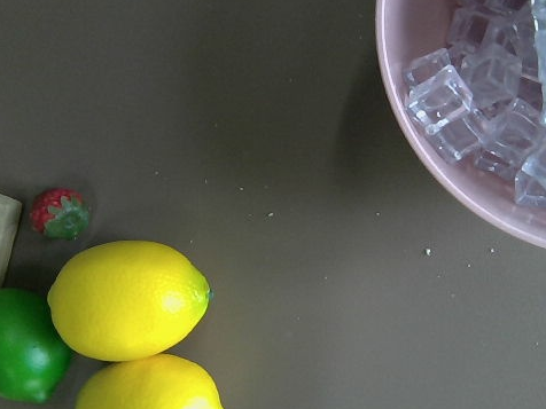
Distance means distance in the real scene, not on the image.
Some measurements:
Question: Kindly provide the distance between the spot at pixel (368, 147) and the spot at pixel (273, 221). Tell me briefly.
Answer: Estimated: 7.4 centimeters.

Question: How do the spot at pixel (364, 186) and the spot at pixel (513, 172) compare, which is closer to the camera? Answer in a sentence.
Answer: The spot at pixel (513, 172) is closest.

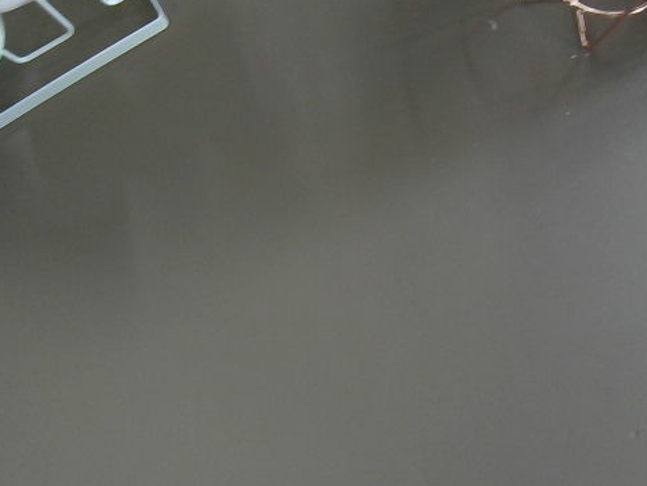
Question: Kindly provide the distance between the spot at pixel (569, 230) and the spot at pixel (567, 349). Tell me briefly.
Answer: Estimated: 8.4 centimeters.

